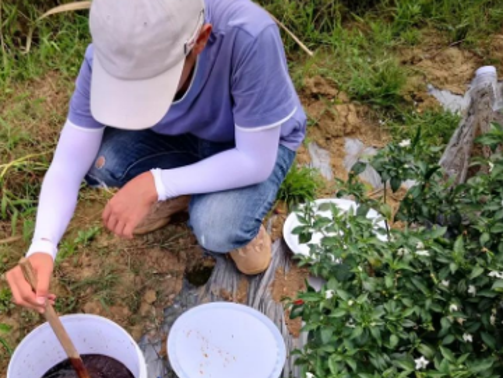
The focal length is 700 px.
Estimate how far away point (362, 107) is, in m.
2.249
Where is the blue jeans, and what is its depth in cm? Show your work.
Pixel: (203, 209)
Edge pixels: (102, 144), (264, 214)
Apparent size = sqrt((264 - 102)**2 + (214 - 144)**2) = 176 px
Physical size ~ 44.1 cm
Distance = focal length * physical size / apparent size = 700 * 44.1 / 176 = 175.4 cm
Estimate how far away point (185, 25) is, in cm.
126.9
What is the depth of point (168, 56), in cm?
129.0
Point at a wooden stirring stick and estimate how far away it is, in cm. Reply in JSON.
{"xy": [63, 336], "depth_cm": 138.2}
